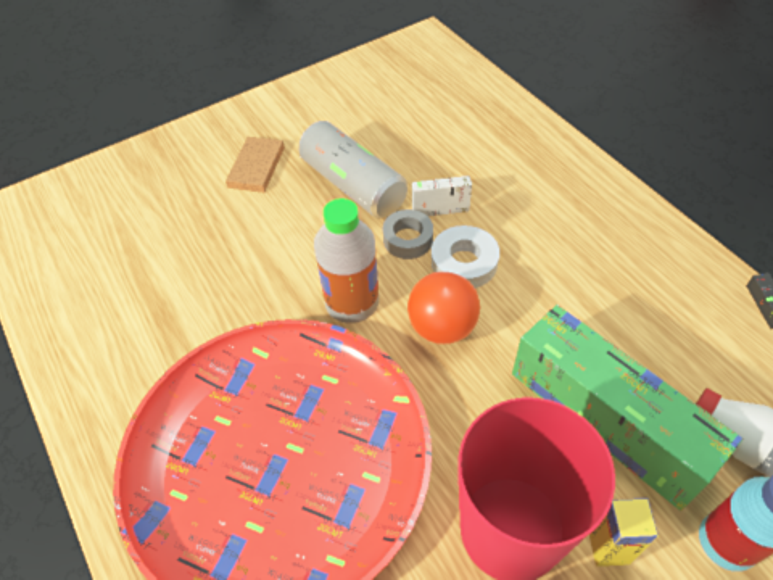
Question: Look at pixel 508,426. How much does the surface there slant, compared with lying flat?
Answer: About 86 degrees.

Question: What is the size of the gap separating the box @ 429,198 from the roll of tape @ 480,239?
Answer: About 0.035 metres.

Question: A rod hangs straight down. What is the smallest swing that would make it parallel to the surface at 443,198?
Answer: About 0 degrees.

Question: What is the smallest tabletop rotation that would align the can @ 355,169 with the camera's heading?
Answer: About 39 degrees.

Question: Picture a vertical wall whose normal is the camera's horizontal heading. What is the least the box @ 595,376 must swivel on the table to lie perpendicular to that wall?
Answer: About 41 degrees.

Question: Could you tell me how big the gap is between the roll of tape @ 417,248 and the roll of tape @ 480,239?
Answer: About 0.005 metres.

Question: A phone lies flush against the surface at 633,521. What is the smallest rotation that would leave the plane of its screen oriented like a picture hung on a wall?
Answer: About 90 degrees.

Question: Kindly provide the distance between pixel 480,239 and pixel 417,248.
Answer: About 0.066 metres.

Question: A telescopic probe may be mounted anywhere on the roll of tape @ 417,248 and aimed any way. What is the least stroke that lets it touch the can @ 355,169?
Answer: About 0.010 metres.

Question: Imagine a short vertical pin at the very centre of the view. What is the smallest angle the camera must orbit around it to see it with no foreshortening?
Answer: About 54 degrees.

